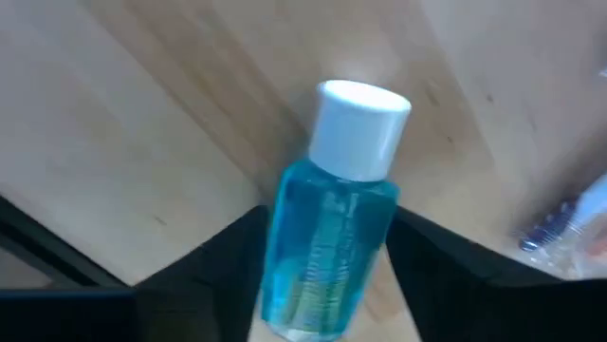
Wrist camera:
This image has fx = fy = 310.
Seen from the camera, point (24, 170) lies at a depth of 4 inches.
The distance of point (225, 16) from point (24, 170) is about 3 inches.
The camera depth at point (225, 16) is 3 inches.
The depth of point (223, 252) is 3 inches.
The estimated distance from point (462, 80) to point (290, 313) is 4 inches.
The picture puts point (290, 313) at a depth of 4 inches.
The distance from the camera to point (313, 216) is 3 inches.
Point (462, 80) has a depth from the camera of 4 inches.
